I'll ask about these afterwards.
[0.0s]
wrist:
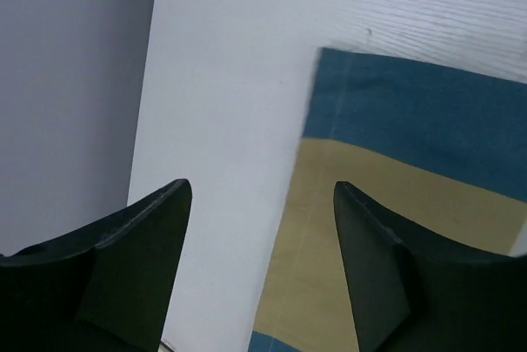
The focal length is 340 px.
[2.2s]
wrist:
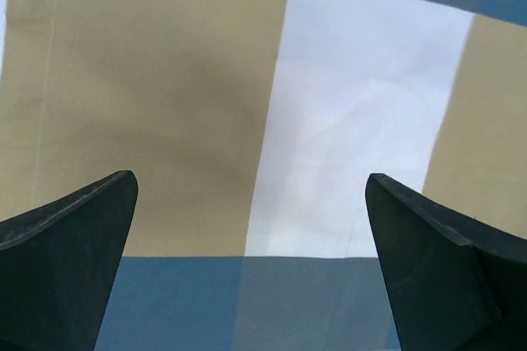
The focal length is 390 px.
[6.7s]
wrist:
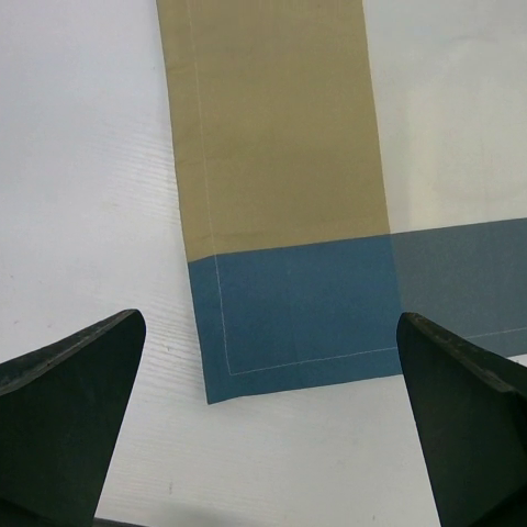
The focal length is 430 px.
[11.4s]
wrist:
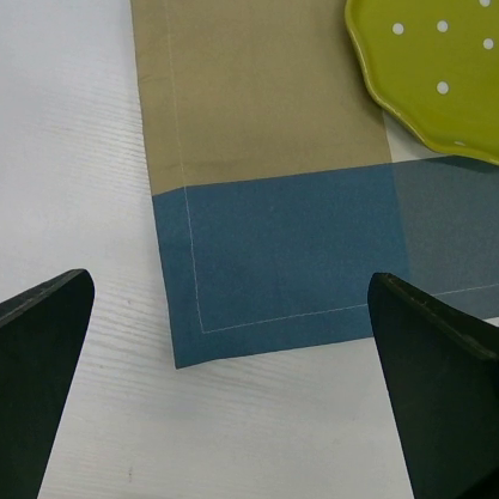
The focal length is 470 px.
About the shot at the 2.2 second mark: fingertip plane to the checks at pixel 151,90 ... 87 millimeters
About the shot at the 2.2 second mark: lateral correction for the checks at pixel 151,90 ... left
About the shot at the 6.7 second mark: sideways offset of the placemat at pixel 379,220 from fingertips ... right: 75 millimeters
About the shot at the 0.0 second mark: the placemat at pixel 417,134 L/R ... right
